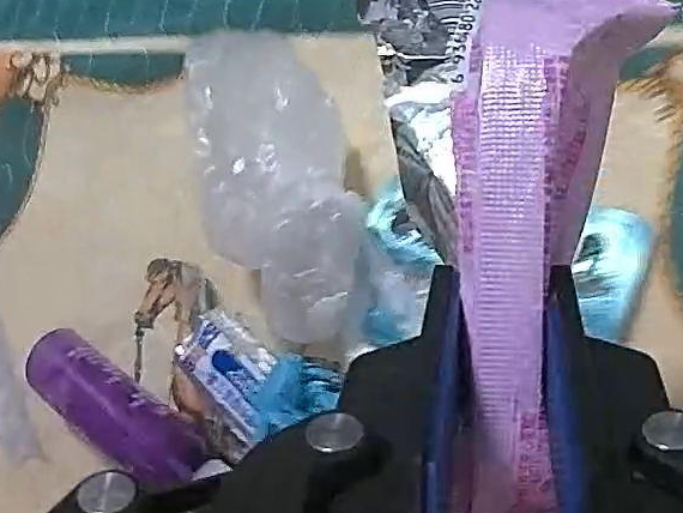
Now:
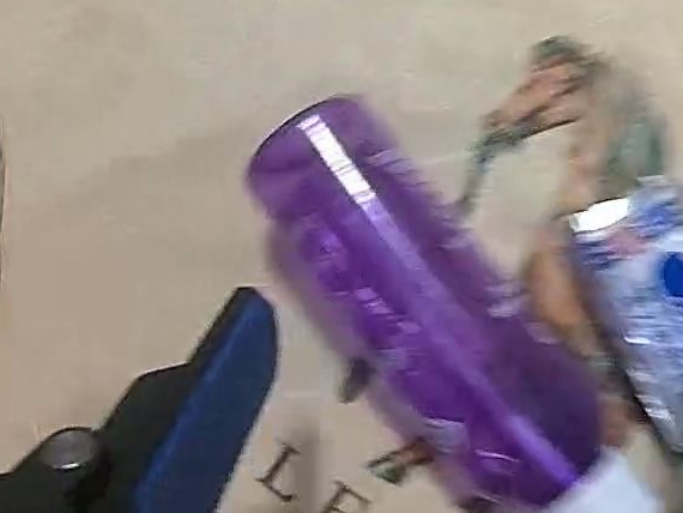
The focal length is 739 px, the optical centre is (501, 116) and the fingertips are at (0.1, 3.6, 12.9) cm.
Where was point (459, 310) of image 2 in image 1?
[137, 423]
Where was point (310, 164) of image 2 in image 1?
[57, 373]
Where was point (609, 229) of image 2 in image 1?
[189, 349]
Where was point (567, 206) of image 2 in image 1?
[181, 346]
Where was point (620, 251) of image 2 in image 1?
[196, 358]
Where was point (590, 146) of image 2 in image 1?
[182, 310]
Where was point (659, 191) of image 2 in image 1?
[204, 320]
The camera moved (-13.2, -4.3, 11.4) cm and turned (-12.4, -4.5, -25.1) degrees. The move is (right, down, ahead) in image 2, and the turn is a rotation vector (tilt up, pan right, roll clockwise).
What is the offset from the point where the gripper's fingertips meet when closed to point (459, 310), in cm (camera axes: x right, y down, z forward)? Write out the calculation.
Same point in image 1: (137, 423)
Lens distortion: too large to triangulate
Depth by eye ≈ 13.2 cm
Right of the camera = (x − centre x) × depth / focal length = (459 − 501) × 13.2 / 739 = -0.8 cm
Down from the camera = (y − centre y) × depth / focal length = (310 − 116) × 13.2 / 739 = 3.5 cm
Offset = (right, down, depth) − fingertips = (-0.8, 3.5, 13.2) − (0.1, 3.6, 12.9) = (-0.9, -0.1, 0.3) cm
Between the fingers? yes
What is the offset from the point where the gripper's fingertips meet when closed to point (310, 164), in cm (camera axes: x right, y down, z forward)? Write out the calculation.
Same point in image 1: (57, 373)
Lens distortion: too large to triangulate
Depth by eye ≈ 13.9 cm
Right of the camera = (x − centre x) × depth / focal length = (310 − 501) × 13.9 / 739 = -3.6 cm
Down from the camera = (y − centre y) × depth / focal length = (164 − 116) × 13.9 / 739 = 0.9 cm
Offset = (right, down, depth) − fingertips = (-3.6, 0.9, 13.9) − (0.1, 3.6, 12.9) = (-3.7, -2.7, 1.0) cm
Between the fingers? no
